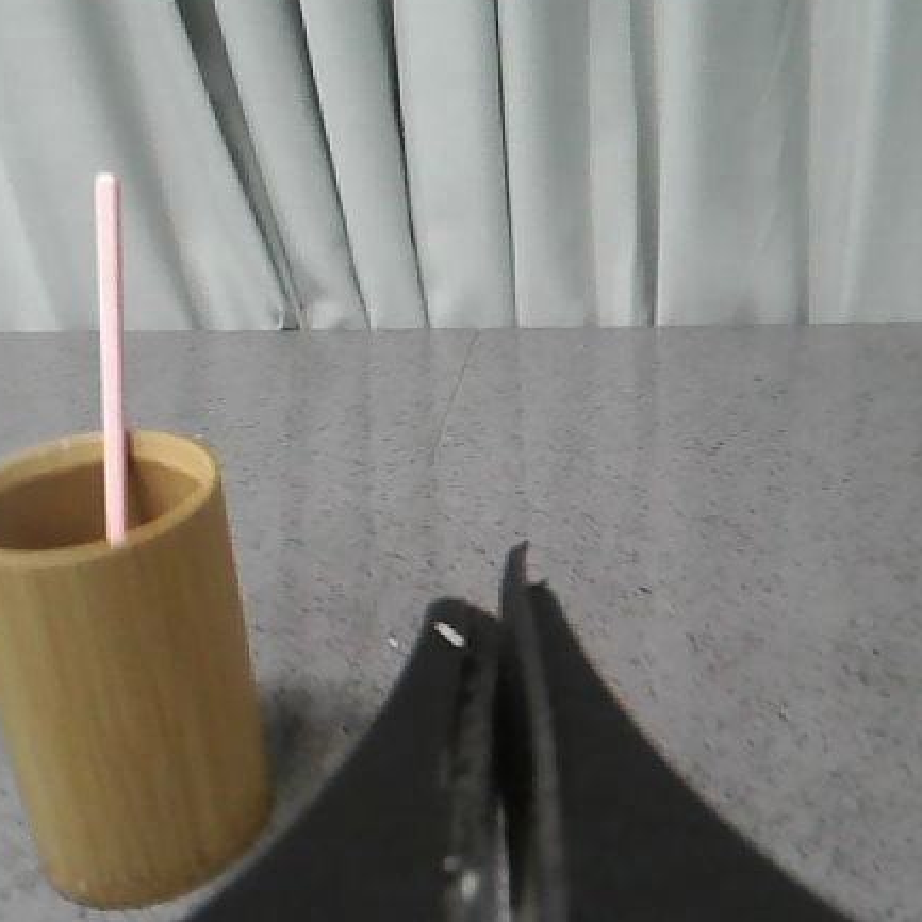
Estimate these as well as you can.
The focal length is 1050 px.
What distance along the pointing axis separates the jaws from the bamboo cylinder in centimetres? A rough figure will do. 16 cm
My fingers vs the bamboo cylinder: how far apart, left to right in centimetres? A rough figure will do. left by 11 cm
